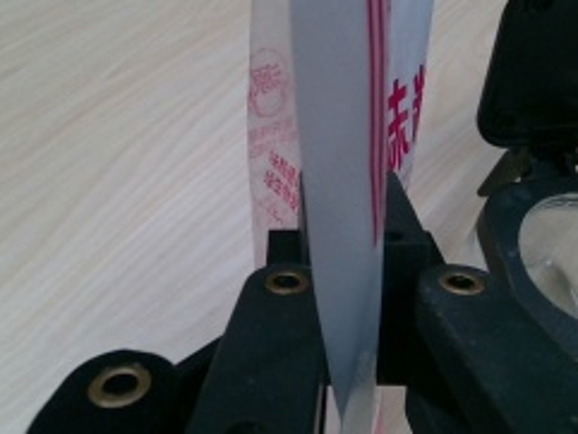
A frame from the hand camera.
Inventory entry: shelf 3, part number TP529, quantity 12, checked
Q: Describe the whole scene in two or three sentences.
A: A black gripper with brass-coloured rings at its joints is over a pale, wood-grained surface. Between its jaws is a thin white and grey packet with red stripes and red printed characters. At the right edge is part of a black object with a rounded rim and a raised flap.
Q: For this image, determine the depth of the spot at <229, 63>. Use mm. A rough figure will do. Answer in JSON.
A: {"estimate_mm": 363}
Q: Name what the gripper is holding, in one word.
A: Packet
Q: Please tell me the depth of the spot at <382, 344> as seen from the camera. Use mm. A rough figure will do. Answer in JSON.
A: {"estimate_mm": 83}
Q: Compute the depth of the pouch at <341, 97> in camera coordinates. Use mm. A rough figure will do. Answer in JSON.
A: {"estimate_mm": 59}
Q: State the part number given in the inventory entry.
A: TP529
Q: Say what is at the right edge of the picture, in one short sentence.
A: It is a black object with a rounded rim around a clear area and a raised black flap.
